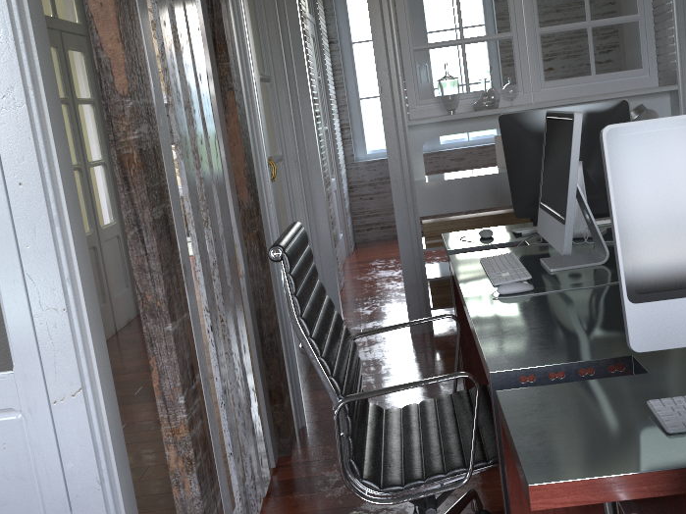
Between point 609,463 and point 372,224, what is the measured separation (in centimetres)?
742

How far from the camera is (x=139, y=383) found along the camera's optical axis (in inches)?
189

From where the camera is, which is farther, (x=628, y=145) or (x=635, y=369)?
(x=635, y=369)

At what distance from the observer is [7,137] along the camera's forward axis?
2265 mm

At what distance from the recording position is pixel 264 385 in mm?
3315

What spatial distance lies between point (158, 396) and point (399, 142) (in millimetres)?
2965

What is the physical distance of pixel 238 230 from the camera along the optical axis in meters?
3.20

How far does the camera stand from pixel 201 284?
259 centimetres

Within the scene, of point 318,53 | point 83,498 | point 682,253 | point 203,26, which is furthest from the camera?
point 318,53

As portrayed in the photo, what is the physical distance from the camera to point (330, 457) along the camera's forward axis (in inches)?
133

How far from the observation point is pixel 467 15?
501cm

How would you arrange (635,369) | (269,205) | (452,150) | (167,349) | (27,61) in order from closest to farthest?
(635,369) < (167,349) < (27,61) < (269,205) < (452,150)

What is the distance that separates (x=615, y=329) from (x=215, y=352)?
121 centimetres

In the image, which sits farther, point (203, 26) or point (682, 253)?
point (203, 26)

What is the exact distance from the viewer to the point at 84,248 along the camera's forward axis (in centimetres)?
241

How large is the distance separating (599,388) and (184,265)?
4.03ft

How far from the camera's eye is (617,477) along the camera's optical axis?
126cm

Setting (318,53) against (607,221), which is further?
(318,53)

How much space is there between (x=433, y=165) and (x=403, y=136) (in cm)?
383

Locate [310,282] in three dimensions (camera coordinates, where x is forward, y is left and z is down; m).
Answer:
(2.27, 0.08, 0.07)

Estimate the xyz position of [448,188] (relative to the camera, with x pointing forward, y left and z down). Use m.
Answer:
(4.84, -0.59, -0.38)

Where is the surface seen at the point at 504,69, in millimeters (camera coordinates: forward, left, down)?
(5049, -949, -1102)

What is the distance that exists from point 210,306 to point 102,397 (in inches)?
16.4
